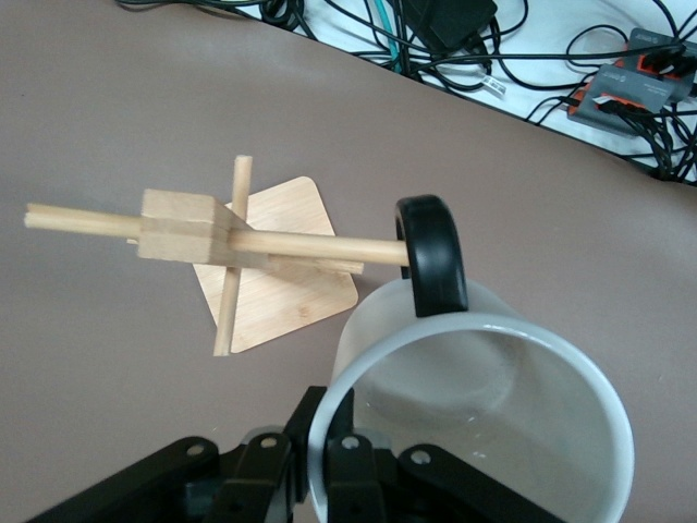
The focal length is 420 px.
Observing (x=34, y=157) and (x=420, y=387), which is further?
(x=34, y=157)

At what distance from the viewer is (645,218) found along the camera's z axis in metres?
0.534

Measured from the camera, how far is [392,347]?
4.55 inches

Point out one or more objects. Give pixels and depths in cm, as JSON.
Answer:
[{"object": "cup", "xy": [478, 414], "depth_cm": 18.8}]

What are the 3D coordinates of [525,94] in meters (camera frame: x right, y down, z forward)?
(0.219, -0.216, 0.528)

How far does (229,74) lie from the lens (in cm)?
49.4

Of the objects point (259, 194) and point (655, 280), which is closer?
point (259, 194)

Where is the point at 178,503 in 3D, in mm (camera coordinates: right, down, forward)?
(-42, 58, 101)

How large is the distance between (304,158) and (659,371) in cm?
51.6

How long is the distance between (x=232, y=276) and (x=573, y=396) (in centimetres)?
19.8

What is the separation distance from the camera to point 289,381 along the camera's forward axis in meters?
0.487

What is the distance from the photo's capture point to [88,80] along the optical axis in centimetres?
47.9

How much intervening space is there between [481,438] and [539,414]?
0.098 ft

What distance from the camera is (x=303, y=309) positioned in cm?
48.3

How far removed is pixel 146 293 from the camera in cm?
47.5

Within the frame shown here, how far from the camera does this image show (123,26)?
486 millimetres

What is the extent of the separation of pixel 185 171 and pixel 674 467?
0.699 metres

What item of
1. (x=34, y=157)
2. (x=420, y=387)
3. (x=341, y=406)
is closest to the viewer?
(x=341, y=406)
